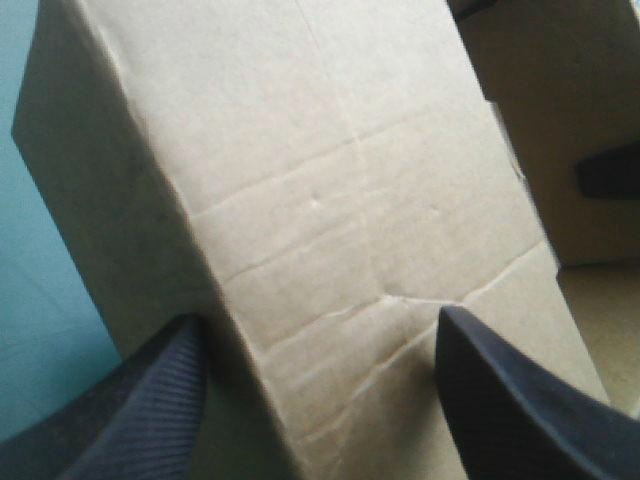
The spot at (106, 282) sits 16.4 centimeters from the camera.
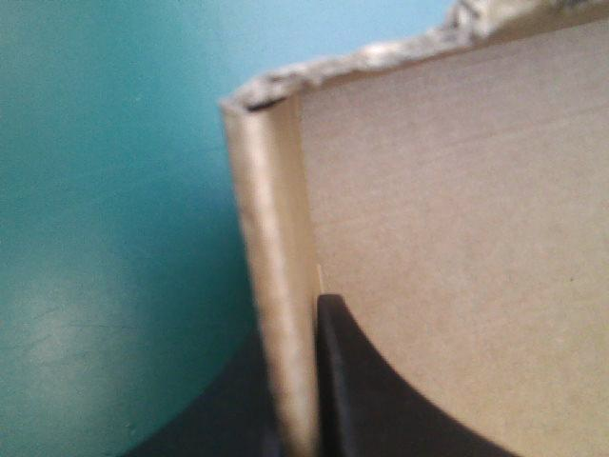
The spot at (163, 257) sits 18.8 centimeters from the camera.
